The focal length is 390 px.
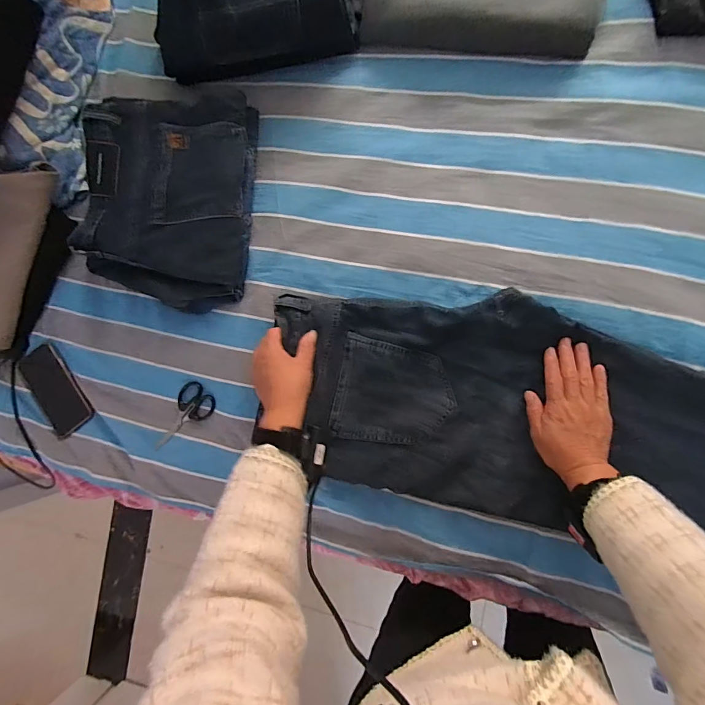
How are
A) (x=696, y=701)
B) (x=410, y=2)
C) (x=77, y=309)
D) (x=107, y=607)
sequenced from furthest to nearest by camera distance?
(x=107, y=607) → (x=77, y=309) → (x=410, y=2) → (x=696, y=701)

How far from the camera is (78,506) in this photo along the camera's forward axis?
73.95 inches

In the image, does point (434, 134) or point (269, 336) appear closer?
point (269, 336)

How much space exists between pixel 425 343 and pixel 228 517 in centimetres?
32.6

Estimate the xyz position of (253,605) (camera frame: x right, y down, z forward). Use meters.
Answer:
(-0.088, 0.224, 0.348)

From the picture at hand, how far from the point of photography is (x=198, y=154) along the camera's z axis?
0.592 meters

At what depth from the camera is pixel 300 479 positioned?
0.452 meters

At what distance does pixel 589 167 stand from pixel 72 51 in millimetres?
875

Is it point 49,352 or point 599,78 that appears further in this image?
point 49,352

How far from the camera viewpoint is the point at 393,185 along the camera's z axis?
582mm

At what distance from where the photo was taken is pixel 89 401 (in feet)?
2.200

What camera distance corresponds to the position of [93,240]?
59.5 cm

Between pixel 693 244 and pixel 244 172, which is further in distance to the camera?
pixel 244 172

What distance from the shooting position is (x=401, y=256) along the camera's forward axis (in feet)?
1.882

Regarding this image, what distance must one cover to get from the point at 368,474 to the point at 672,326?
17.22 inches

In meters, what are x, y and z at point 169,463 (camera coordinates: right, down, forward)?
(-0.298, 0.182, 0.644)

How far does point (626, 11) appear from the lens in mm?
518

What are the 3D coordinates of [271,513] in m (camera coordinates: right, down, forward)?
(-0.083, 0.166, 0.405)

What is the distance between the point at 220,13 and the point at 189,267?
35.6 cm

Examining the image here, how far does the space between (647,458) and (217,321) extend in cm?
64.8

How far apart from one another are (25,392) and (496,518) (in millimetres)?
807

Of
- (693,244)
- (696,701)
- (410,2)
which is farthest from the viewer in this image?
(410,2)

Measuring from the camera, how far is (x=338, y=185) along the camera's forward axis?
0.595m
